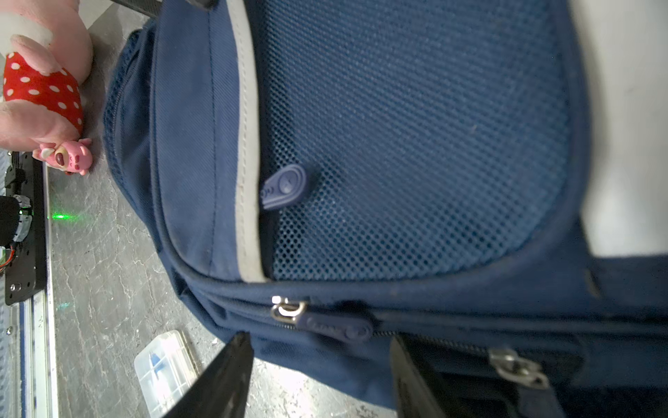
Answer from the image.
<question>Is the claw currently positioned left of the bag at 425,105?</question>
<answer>Yes.</answer>
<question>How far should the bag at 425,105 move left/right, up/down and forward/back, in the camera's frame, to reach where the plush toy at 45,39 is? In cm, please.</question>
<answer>35.1 to the left, 15.4 up, 19.9 forward</answer>
